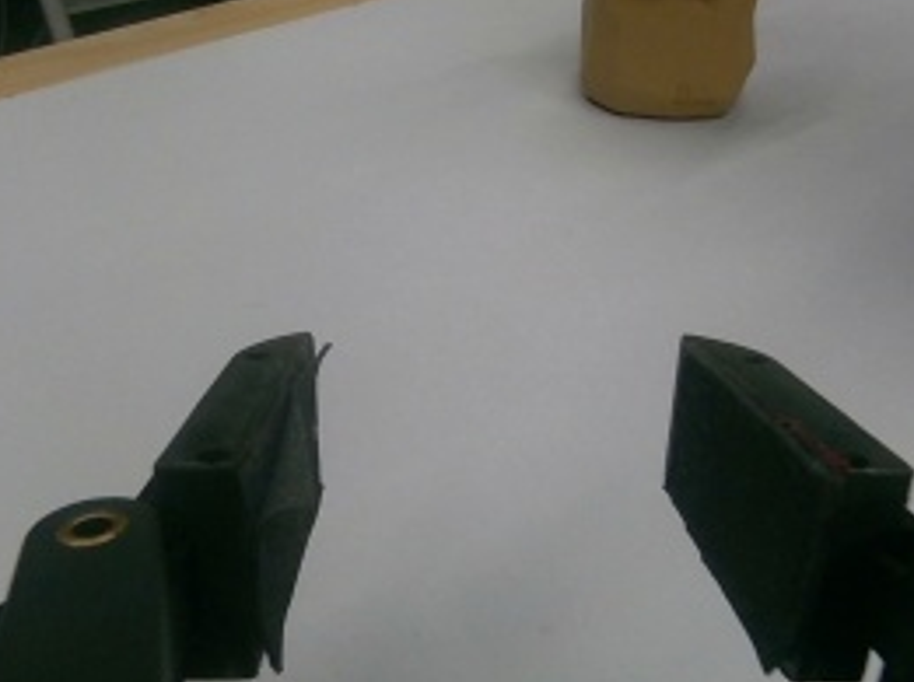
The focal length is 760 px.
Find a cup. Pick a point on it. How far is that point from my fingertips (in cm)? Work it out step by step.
Where the fingertips would meet: at (489, 407), depth ~ 11.4 cm
Cup: at (674, 26), depth ~ 32.5 cm
Forward = object depth - fingertip depth = 32.5 - 11.4 = 21.1 cm
Right of the fingertips ~ 9.8 cm
Down from the fingertips ~ -15.0 cm
Distance = sqrt(forward**2 + right**2 + down**2) = sqrt(21.1**2 + 9.8**2 + (-15.0)**2) = 27.7 cm
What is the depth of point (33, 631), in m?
0.058
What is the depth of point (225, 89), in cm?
38.2
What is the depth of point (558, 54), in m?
0.409
